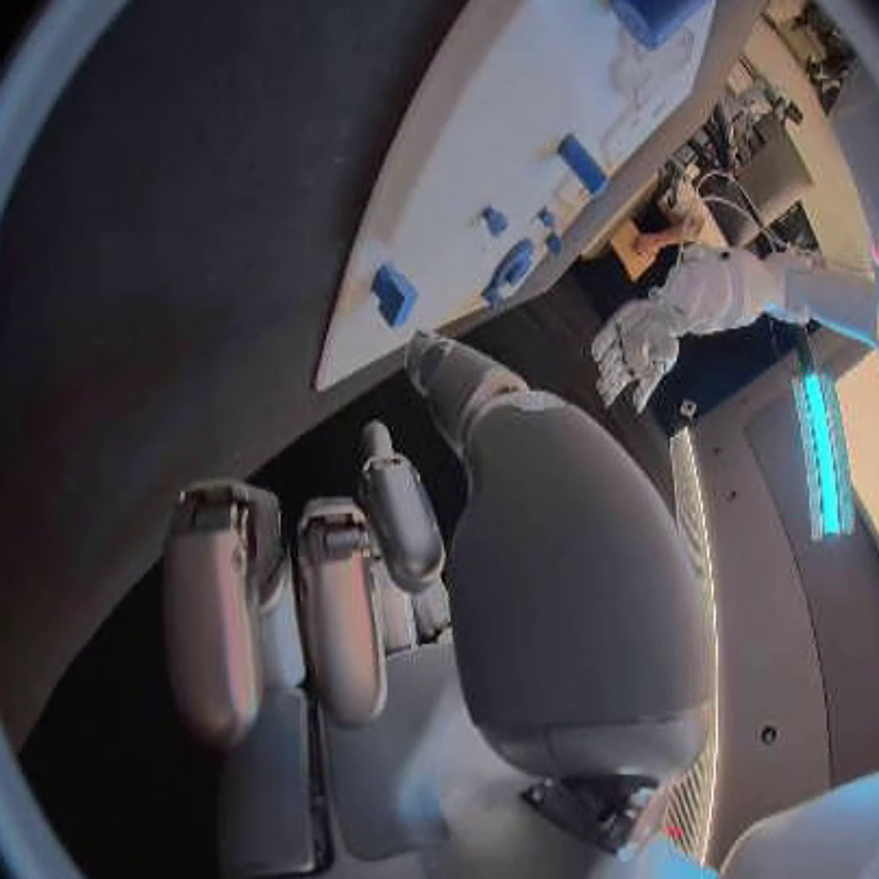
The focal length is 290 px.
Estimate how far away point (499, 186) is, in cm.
14.5
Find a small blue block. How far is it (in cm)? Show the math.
Location: (397, 296)
Edges: (379, 308), (408, 278)
Size in the image = √((408 − 379)² + (308 − 278)²) = 42 px
True size ≈ 2.1 cm
Depth = focal length × true size / size in the image = 290 × 2.1 / 42 = 14.5 cm
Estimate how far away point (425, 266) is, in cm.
18.3
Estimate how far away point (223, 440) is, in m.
0.15
